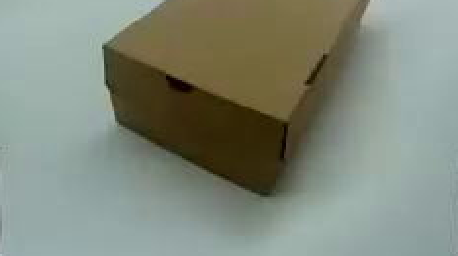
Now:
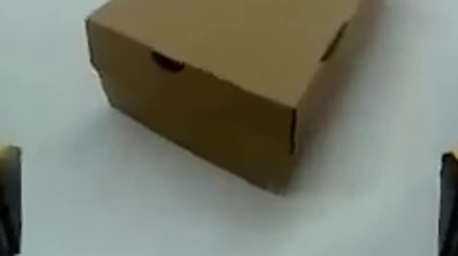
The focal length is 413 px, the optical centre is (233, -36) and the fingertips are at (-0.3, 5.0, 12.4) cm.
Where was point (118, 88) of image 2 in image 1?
[128, 107]
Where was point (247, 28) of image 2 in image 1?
[244, 56]
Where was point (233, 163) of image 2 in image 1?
[229, 171]
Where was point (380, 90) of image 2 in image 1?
[355, 110]
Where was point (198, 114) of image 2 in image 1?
[200, 129]
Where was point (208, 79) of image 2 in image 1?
[212, 98]
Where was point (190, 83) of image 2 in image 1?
[196, 102]
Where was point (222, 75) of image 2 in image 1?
[224, 95]
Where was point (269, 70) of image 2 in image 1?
[264, 91]
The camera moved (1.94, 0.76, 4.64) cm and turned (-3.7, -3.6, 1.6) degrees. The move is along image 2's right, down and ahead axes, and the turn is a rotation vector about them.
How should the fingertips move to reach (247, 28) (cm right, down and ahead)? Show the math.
Same point in image 1: (244, 56)
Lens distortion: small
With the camera's turn undone = (244, 56) rotated by (3.7, 3.6, -1.6) degrees = (272, 28)
Parallax in x = 272 - 247 = 25 px
Pixels from centre = 272 - 233 = 39 px
Depth = (focal length · move right - pixels from centre · move ahead) / parallax = (413 · 1.94 - 39 · 4.64) / 25 = (801.22 - 180.96) / 25 = 620.26 / 25 = 24.8 cm
Right of the camera = (x - centre x) · depth / focal length = (247 - 233) · 24.8 / 413 = 0.8 cm
Down from the camera = (y - centre y) · depth / focal length = (28 - (-36)) · 24.8 / 413 = 3.8 cm
From the fingertips = (right, down, depth) - fingertips = (0.8, 3.8, 24.8) - (-0.3, 5.0, 12.4) = (1.1, -1.2, 12.4) cm
Between the fingers? no
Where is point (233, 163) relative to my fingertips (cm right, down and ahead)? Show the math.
Same point in image 1: (229, 171)
Lens distortion: large, but it has little effect on this depth
With the camera's turn undone = (229, 171) rotated by (3.7, 3.6, -1.6) degrees = (260, 139)
Parallax in x = 260 - 233 = 27 px
Pixels from centre = 260 - 233 = 27 px
Depth = (focal length · move right - pixels from centre · move ahead) / parallax = (413 · 1.94 - 27 · 4.64) / 27 = (801.22 - 125.28) / 27 = 675.94 / 27 = 25.0 cm
Right of the camera ≈ 0.0 cm
Down from the camera ≈ 13.1 cm
From the fingertips = (right, down, depth) - fingertips = (0.0, 13.1, 25.0) - (-0.3, 5.0, 12.4) = (0.3, 8.1, 12.6) cm
Between the fingers? no
